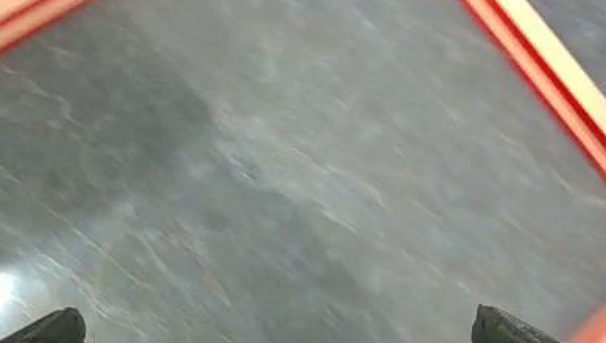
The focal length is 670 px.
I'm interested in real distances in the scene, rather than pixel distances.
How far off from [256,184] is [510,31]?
0.18m

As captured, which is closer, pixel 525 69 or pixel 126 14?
pixel 126 14

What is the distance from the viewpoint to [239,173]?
34.6 centimetres

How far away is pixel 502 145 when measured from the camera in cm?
38.4

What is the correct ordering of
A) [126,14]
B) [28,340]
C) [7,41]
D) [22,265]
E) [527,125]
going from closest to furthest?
1. [28,340]
2. [22,265]
3. [7,41]
4. [126,14]
5. [527,125]

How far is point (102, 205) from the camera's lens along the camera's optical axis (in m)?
0.33

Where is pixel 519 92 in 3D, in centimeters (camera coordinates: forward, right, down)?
(39.7, 12.4, -4.4)

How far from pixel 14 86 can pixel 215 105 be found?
3.94 inches

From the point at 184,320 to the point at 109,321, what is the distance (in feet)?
0.12

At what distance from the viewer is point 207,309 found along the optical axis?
321mm

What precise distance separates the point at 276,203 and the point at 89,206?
0.304ft

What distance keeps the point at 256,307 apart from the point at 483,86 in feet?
0.60

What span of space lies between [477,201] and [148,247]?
0.18 m

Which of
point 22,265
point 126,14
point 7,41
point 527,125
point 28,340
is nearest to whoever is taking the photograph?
point 28,340

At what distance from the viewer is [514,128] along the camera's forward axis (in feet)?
1.28

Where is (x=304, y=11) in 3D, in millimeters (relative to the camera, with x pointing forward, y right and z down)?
(383, 1, -87)

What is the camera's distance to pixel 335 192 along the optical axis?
1.162ft

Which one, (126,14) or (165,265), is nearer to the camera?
(165,265)

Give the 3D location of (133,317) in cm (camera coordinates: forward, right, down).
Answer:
(31.3, -8.1, 6.9)

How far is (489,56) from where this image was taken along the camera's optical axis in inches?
15.75

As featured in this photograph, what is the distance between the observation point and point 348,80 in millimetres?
376

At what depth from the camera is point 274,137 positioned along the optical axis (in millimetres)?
356

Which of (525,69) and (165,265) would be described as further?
(525,69)
